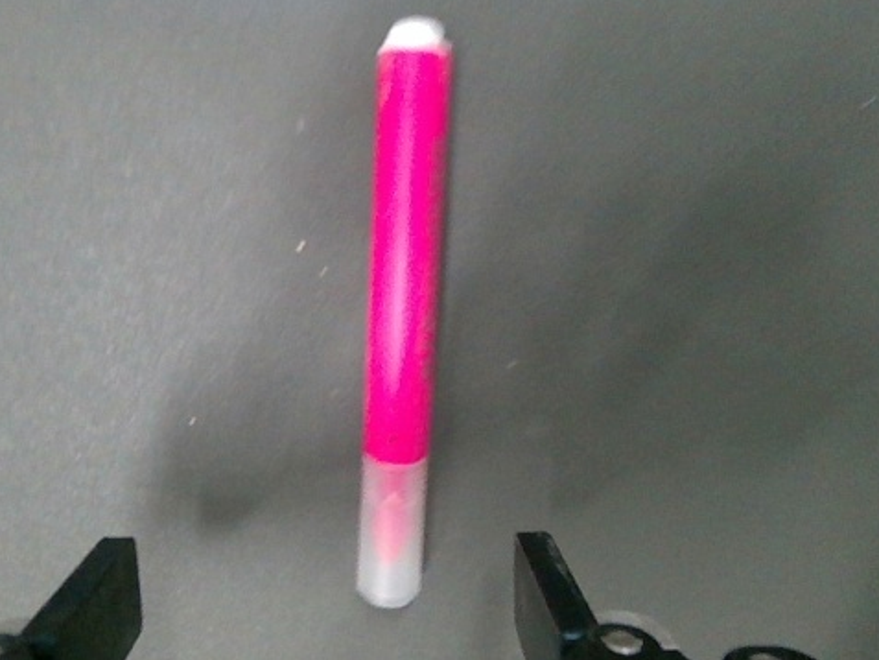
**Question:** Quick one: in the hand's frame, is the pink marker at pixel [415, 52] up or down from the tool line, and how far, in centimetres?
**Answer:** 11.8cm up.

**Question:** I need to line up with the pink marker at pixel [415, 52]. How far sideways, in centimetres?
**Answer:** 1.9cm to the right.

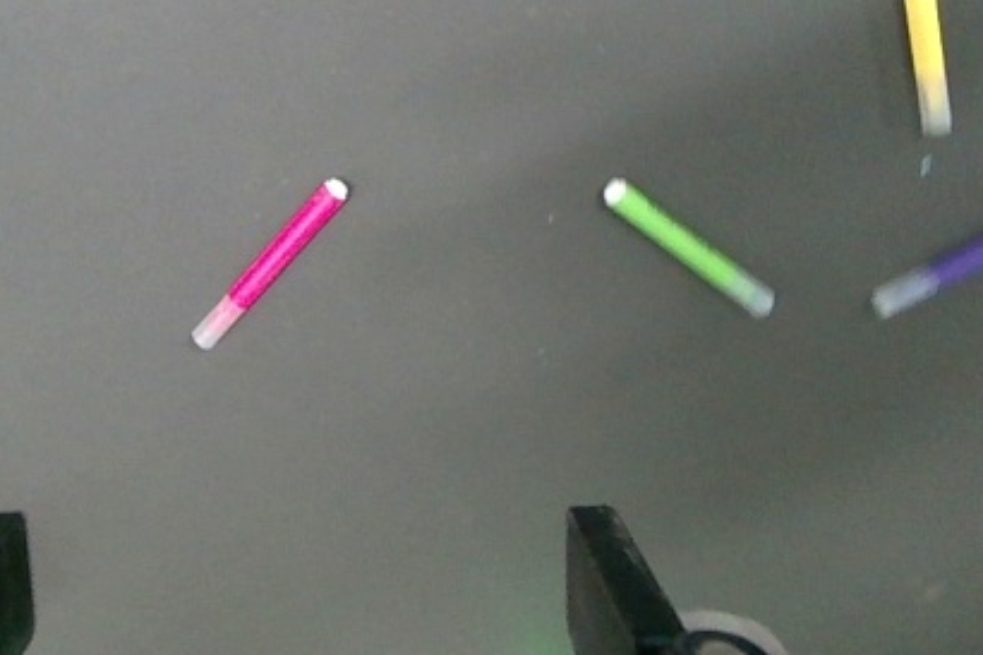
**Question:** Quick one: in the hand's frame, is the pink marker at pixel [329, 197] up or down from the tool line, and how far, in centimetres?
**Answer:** 4.1cm up.

